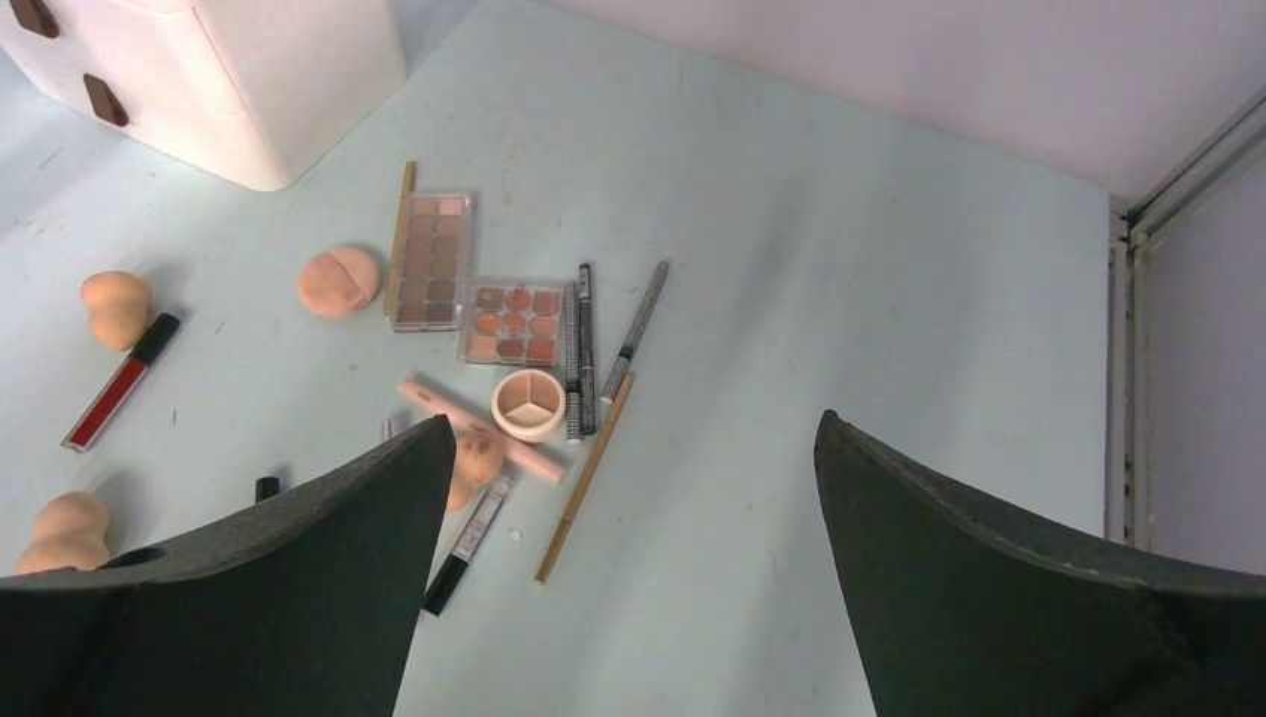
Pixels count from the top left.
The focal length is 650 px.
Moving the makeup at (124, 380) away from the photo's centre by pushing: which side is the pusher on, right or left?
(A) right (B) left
(A) right

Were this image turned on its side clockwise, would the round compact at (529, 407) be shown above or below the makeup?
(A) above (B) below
(B) below

